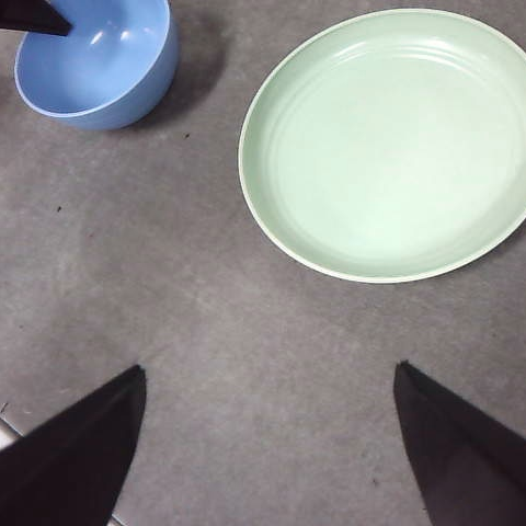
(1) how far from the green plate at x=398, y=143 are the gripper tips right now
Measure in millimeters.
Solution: Looks like 261mm.
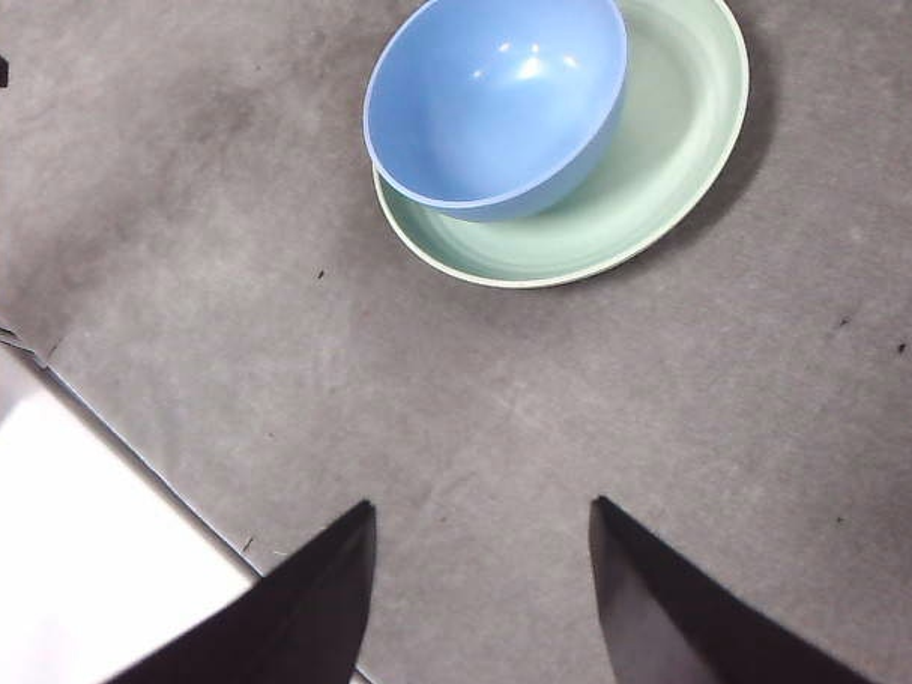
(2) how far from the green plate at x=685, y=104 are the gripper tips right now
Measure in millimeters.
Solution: Looks like 290mm.
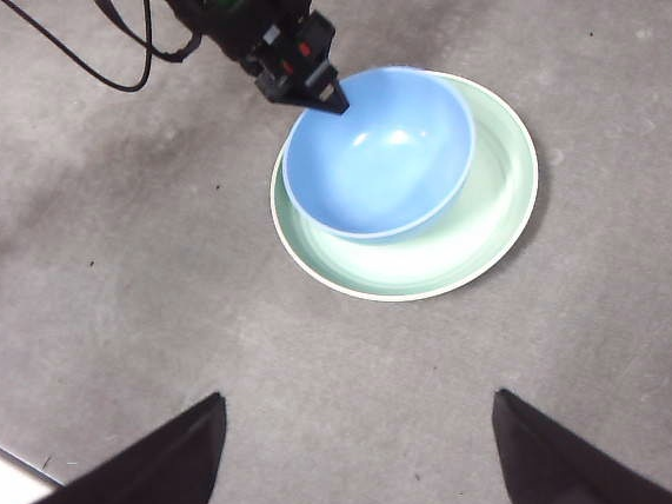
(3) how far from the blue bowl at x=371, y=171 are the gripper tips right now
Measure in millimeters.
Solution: Looks like 327mm.
